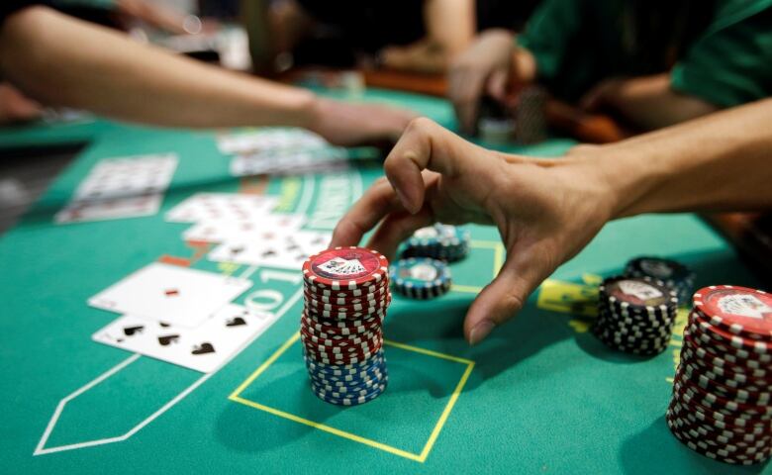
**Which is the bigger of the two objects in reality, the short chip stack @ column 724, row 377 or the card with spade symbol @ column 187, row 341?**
The card with spade symbol

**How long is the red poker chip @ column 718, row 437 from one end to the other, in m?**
0.040m

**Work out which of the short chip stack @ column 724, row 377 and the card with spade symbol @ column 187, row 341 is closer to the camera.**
The short chip stack

